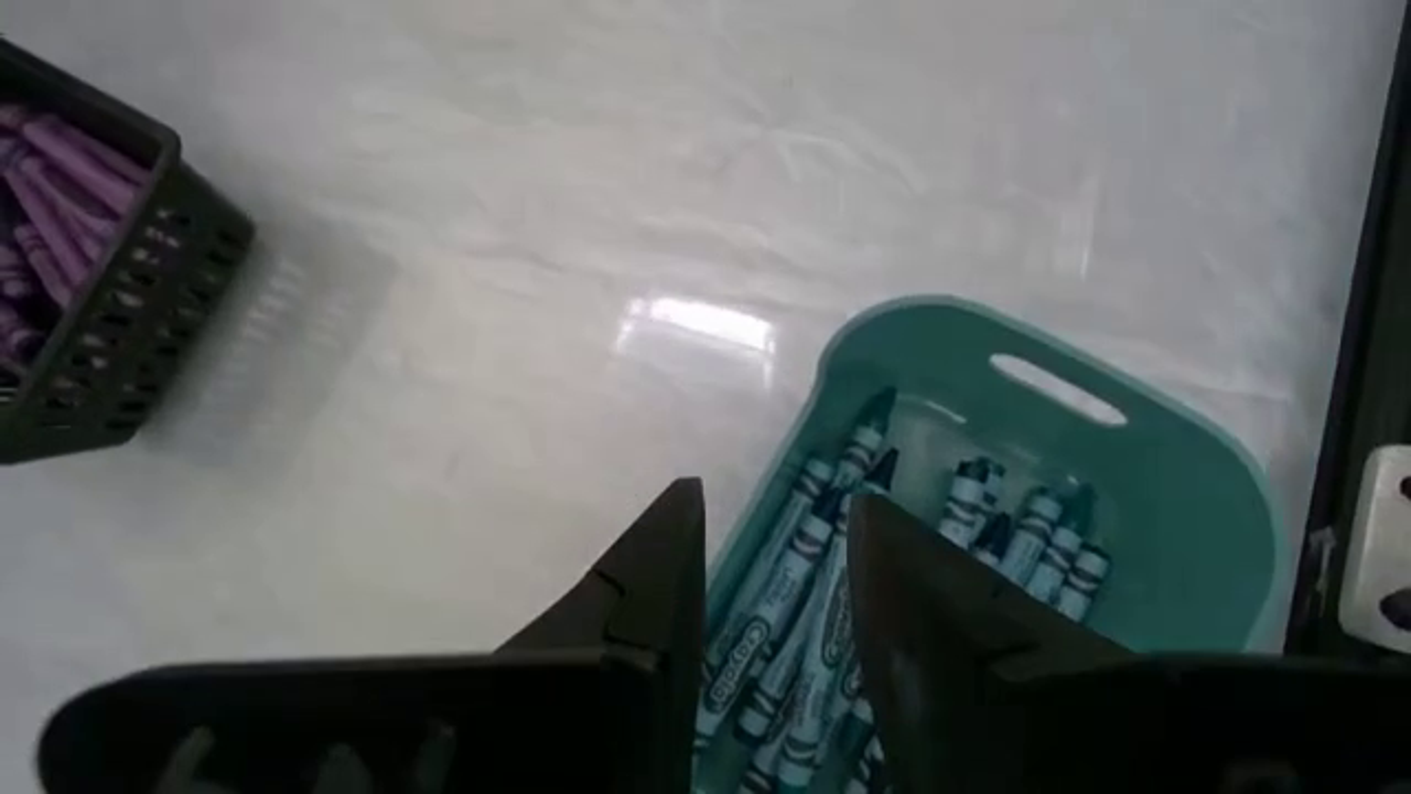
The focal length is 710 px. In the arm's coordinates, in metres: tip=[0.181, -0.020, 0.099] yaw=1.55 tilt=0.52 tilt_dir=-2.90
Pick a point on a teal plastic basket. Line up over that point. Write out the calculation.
Teal plastic basket: pixel (1169, 477)
Going straight down, the gripper lands at: (799, 511)
Error right in the picture ≈ 0.087 m
Error up in the picture ≈ 0.008 m
Picture right, in the arm's axes = (cos(yaw), sin(yaw)) = (cos(1.55), sin(1.55)) = (0.021, 1.000)
Picture up, in the arm's axes = (-sin(yaw), cos(yaw)) = (-1.000, 0.021)
Move = error right · picture right + error up · picture up = 0.087 · (0.021, 1.000) + 0.008 · (-1.000, 0.021) = (-0.006, 0.087) m
New position = tip + move = (0.181, -0.020) + (-0.006, 0.087) = (0.175, 0.067) m
Distance to move = √((-0.006)² + 0.087²) = 0.087 m
Lined up before the move (within 0.02 m)? 0.087 ≥ 0.02, so no
